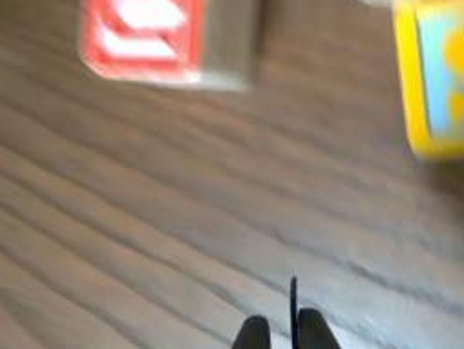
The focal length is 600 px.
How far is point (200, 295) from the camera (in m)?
0.165
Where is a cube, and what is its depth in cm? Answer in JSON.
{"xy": [170, 2], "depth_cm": 13.3}
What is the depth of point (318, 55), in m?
0.151
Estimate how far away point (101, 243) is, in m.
0.178
